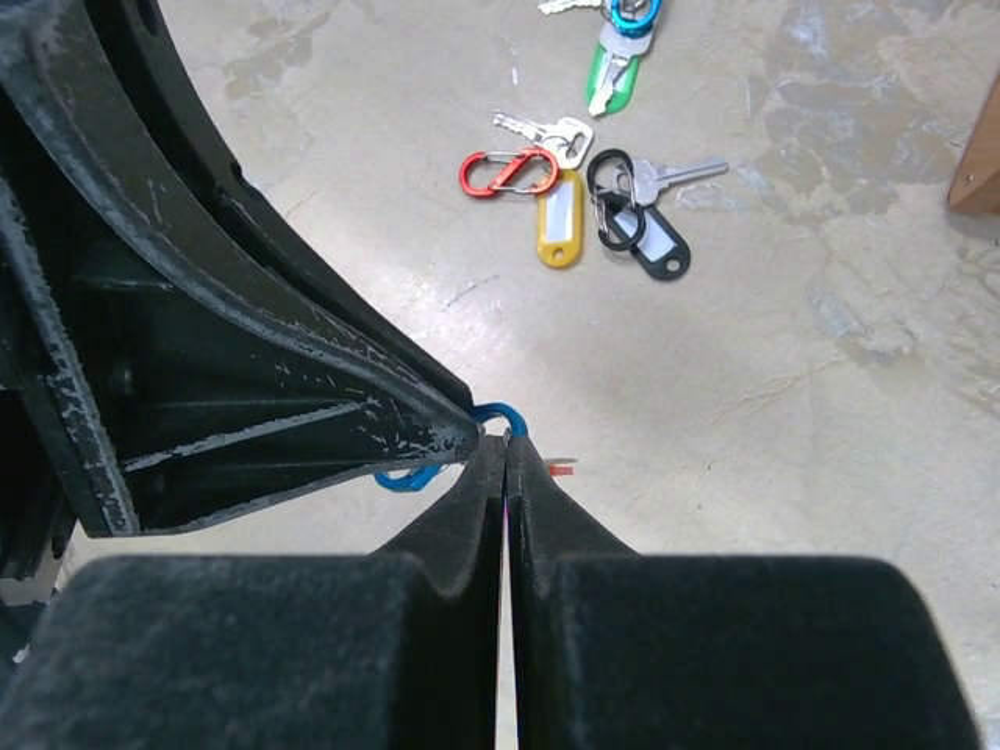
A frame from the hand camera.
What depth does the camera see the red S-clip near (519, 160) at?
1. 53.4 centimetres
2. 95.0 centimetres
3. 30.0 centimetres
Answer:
3
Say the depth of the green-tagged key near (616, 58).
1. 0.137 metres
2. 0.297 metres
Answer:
2
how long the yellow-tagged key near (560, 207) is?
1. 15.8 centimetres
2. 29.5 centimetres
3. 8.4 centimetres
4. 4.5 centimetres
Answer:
4
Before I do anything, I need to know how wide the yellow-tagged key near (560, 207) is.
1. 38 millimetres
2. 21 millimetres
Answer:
2
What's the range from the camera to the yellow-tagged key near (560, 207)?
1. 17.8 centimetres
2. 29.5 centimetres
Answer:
2
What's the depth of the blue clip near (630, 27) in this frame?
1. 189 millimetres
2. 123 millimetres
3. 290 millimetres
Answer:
3
